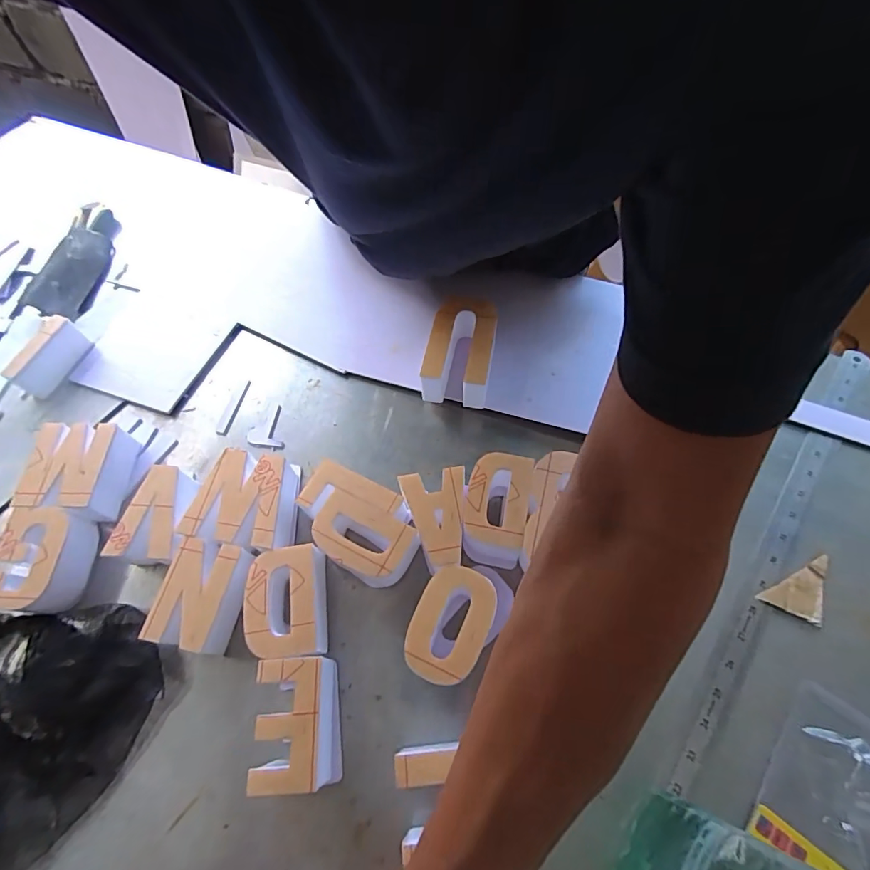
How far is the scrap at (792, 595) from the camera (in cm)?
41.0
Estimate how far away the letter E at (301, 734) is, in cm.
36.2
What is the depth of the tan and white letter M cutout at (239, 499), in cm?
44.2
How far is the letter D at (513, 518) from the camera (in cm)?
43.7
